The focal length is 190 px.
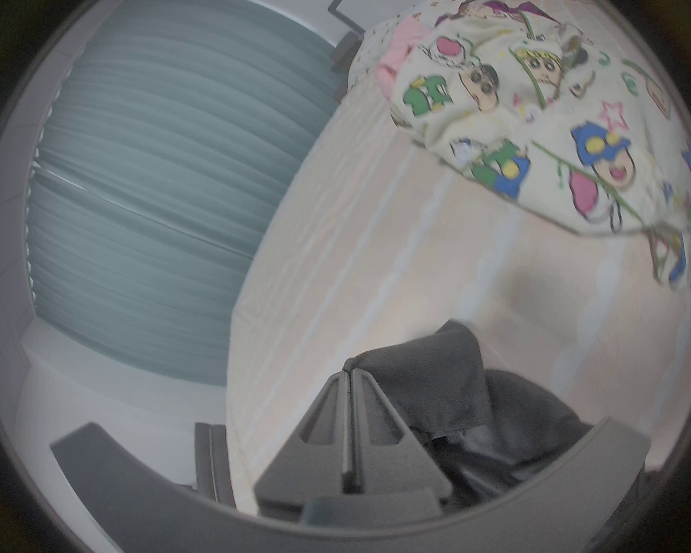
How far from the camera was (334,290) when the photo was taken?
253 mm

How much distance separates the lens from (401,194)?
8.16 inches

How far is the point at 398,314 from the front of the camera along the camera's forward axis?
16.2 cm

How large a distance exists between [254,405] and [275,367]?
0.16 meters

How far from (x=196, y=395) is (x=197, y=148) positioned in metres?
2.28

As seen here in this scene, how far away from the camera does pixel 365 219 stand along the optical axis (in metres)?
0.25

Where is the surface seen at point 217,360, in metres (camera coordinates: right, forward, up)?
(-1.326, 1.617, -0.866)

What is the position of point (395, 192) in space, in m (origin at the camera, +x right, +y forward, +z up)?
(0.063, 0.217, 0.106)

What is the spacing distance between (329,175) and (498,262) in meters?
0.43

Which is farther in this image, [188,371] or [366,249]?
[188,371]

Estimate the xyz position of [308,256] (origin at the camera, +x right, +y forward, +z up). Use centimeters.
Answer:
(-7.0, 35.7, 3.9)

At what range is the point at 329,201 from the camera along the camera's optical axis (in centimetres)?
37.0

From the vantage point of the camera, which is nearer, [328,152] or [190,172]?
[328,152]

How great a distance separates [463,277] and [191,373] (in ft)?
8.13

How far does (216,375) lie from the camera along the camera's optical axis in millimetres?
1689

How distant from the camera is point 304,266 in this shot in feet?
1.18

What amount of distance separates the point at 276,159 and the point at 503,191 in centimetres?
136.1

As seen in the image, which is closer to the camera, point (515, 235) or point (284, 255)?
point (515, 235)

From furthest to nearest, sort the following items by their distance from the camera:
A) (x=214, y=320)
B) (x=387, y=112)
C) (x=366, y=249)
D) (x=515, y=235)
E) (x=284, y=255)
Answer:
(x=214, y=320)
(x=284, y=255)
(x=387, y=112)
(x=366, y=249)
(x=515, y=235)

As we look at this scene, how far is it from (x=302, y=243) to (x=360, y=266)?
0.23 metres

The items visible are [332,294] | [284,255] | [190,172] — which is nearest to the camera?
[332,294]

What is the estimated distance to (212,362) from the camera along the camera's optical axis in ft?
5.25

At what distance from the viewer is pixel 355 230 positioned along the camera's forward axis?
0.26 m
